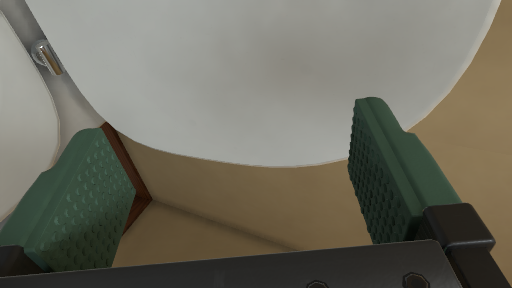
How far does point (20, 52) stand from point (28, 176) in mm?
158

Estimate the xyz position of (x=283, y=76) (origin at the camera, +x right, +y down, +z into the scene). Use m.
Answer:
(0.027, -0.067, 0.315)

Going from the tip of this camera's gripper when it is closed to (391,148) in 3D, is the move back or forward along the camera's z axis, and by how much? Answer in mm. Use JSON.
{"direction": "back", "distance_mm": 36}

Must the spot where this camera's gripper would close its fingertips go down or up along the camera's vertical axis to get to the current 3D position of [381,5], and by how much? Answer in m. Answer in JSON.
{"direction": "up", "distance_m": 0.109}

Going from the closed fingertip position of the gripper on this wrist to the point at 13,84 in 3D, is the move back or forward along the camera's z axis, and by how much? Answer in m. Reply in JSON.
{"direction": "forward", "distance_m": 0.252}

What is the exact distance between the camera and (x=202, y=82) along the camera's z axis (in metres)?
0.354

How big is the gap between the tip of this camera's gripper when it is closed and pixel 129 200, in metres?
0.051

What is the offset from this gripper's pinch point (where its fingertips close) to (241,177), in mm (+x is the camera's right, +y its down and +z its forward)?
(-31, 91, 758)

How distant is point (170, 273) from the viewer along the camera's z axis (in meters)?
0.065

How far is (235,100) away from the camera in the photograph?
0.356 metres

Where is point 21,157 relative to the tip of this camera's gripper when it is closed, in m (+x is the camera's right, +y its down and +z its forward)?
(-0.291, 0.015, 0.278)

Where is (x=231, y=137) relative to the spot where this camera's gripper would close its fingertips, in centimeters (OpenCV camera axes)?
(-2.1, -1.1, 26.8)

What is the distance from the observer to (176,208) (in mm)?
1208

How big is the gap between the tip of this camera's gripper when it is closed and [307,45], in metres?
0.188

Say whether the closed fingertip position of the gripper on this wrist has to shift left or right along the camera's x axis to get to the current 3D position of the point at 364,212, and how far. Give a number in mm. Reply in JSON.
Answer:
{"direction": "right", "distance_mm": 50}

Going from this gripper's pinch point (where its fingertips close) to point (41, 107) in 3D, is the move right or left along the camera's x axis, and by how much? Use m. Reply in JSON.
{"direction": "left", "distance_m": 0.272}

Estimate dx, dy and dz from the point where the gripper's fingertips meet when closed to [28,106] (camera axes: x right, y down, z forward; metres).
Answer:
(-0.278, -0.050, 0.273)

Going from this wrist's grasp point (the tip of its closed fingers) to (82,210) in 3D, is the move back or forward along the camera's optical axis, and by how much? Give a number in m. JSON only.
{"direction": "back", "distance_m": 0.028}

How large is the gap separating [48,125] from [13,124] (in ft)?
0.141
